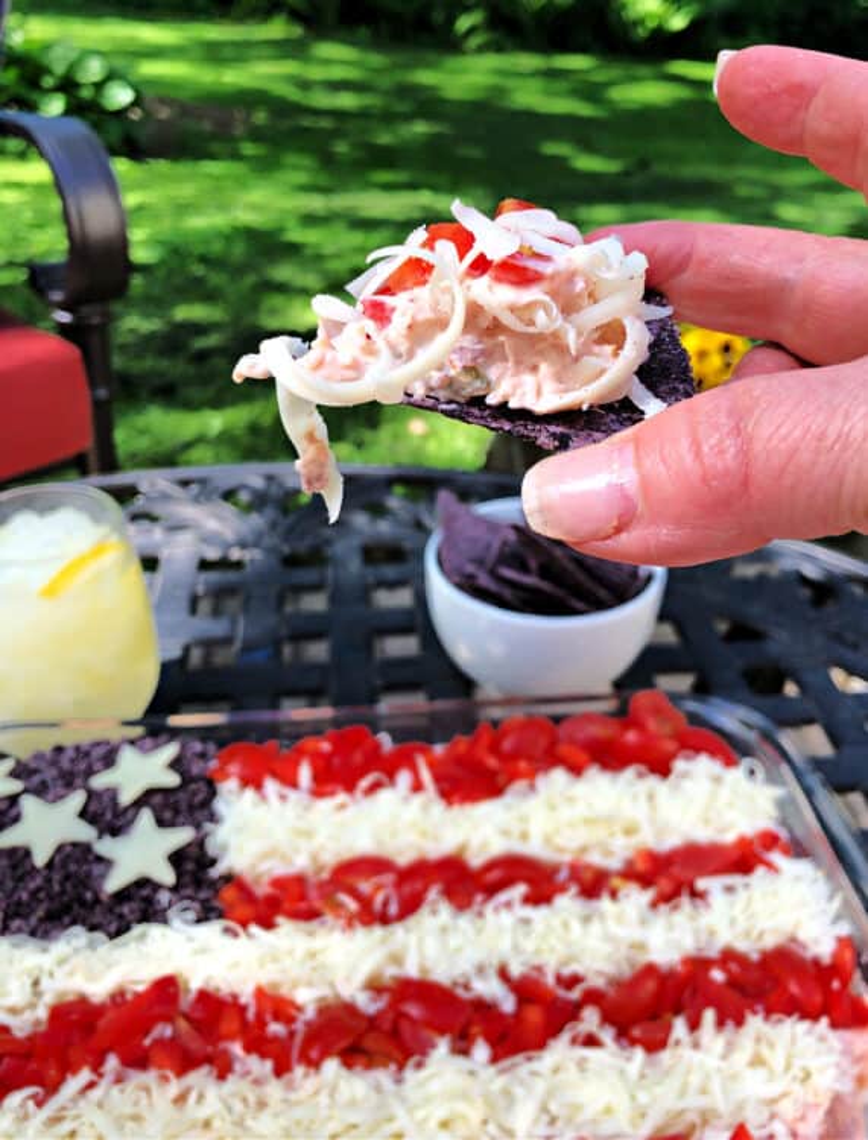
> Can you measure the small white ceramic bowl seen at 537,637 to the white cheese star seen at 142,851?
Approx. 18.5 centimetres.
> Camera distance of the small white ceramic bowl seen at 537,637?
Approx. 76.1 centimetres.
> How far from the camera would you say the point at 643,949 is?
Approx. 67.1 centimetres.
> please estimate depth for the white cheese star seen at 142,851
Approx. 69.3 centimetres.
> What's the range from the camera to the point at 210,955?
Approx. 66.0 centimetres.
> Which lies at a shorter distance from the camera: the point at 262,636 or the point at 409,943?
The point at 409,943.
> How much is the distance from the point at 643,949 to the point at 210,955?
Approx. 15.7 centimetres.
